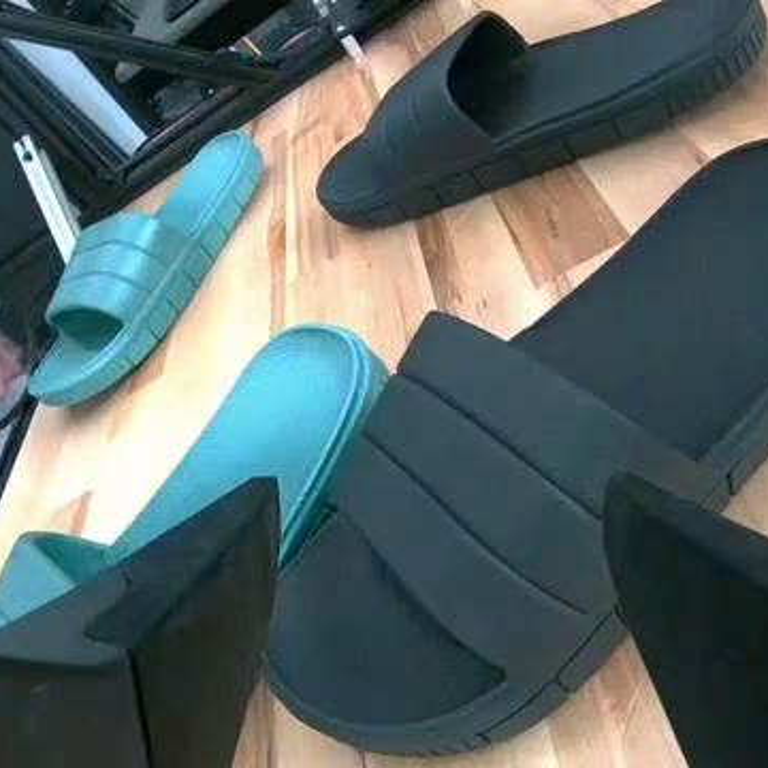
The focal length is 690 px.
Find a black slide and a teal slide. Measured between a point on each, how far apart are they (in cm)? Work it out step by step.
Black slide: pixel (449, 626), depth: about 17.0 cm
Teal slide: pixel (146, 254), depth: about 45.2 cm
Offset across the image: about 22.5 cm
Depth offset = 45.2 - 17.0 = 28.2 cm
Total distance = sqrt(offset across the image^2 + depth offset^2) = sqrt(22.5^2 + 28.2^2) = 36.1 cm
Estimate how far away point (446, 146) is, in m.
0.34
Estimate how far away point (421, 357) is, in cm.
20.8
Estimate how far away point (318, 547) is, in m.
0.24
